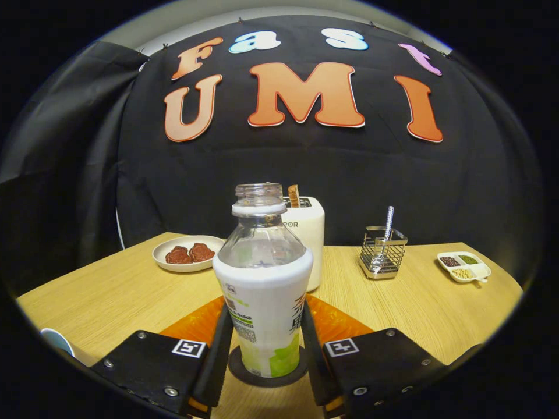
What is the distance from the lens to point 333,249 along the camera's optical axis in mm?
487

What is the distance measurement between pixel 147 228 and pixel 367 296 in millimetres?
895

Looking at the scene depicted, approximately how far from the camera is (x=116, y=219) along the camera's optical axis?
28.10 inches

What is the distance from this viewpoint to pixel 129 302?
0.697 feet

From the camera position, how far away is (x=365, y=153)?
460 millimetres

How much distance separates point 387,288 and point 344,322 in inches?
10.71

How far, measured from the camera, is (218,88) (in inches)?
20.26

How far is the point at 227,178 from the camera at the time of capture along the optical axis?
57.3cm

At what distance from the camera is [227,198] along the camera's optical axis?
588 millimetres

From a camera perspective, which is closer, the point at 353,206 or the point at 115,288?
the point at 115,288

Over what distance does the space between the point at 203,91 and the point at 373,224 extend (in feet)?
2.521

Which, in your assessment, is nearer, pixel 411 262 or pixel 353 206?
pixel 411 262

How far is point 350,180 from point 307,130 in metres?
0.194

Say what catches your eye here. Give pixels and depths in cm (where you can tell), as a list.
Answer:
- orange mat [338, 322]: 9.0 cm
- wooden table [122, 291]: 24.0 cm
- plate [190, 267]: 34.7 cm
- wire holder [382, 253]
- white toaster [310, 233]: 26.7 cm
- dark round coaster [268, 381]

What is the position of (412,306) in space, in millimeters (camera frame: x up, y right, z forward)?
(-180, 227, 218)

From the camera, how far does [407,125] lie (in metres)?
0.415

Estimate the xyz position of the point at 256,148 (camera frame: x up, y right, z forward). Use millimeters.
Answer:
(203, -64, 526)

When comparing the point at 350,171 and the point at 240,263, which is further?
the point at 350,171
